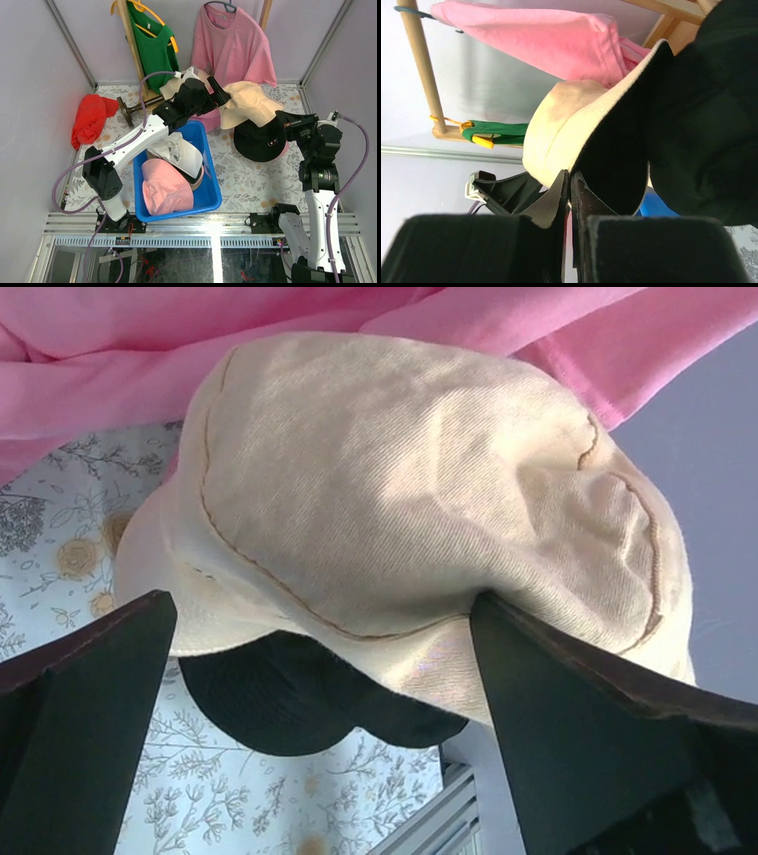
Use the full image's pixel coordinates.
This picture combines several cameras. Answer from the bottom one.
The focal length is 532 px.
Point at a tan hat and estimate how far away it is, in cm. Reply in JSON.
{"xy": [440, 500], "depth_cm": 13.6}
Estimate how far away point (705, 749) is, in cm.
5.7
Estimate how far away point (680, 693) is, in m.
0.079
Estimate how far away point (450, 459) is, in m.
0.141
